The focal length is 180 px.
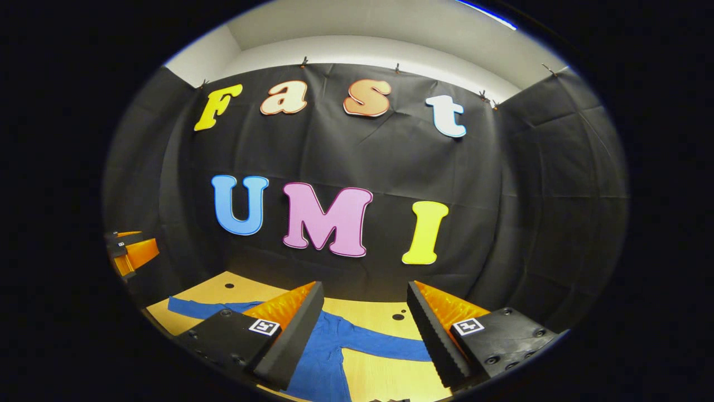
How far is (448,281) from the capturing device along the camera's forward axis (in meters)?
0.720

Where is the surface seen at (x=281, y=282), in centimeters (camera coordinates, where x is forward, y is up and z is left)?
(77.6, -44.8, 39.1)

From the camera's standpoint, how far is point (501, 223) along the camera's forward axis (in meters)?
0.640

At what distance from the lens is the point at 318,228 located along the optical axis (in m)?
0.687

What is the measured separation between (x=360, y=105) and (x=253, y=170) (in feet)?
1.813

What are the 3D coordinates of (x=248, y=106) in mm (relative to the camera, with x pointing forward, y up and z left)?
(623, 553, 541)

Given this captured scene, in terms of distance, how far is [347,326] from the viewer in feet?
1.747

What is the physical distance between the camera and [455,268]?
27.85 inches

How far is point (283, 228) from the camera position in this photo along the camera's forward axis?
0.703 meters

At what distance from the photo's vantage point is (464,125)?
2.050ft

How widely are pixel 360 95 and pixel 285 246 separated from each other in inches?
31.97

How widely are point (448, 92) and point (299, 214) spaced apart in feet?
3.095

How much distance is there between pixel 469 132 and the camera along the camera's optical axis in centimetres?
62.7

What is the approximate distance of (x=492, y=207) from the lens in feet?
2.157

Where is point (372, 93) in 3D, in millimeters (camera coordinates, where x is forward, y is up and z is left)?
(628, 547, -63)

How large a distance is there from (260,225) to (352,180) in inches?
18.19

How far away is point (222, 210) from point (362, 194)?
0.673 metres

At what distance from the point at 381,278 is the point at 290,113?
91.9 centimetres
